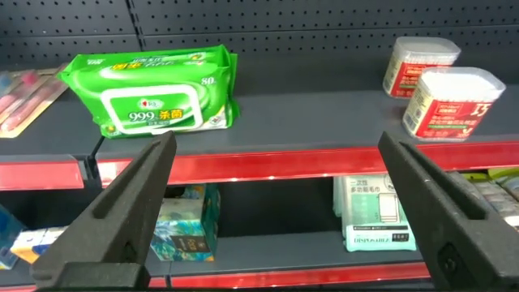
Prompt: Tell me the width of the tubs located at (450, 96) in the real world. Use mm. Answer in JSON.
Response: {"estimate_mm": 91}

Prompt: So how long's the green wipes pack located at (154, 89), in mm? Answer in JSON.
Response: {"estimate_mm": 190}

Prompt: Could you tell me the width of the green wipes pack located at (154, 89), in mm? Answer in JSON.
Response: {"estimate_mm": 109}

